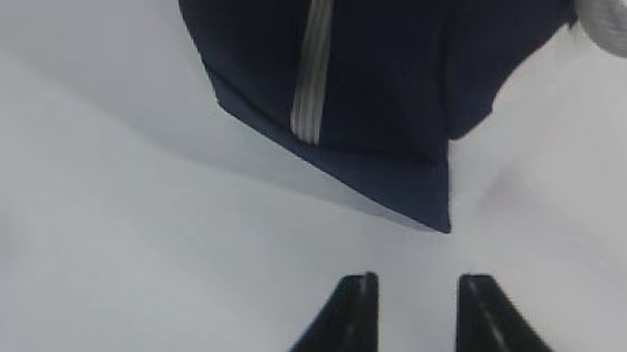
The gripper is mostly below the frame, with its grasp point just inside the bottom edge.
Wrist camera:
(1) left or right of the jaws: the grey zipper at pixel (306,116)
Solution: left
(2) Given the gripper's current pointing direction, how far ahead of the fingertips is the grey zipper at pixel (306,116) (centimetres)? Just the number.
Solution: 17.6
